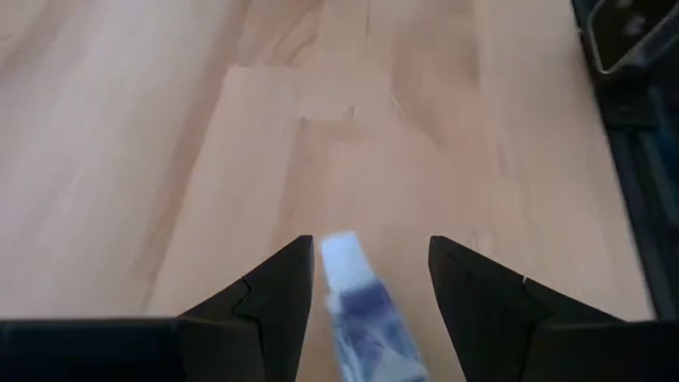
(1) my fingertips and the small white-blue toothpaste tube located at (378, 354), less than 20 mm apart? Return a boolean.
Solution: False
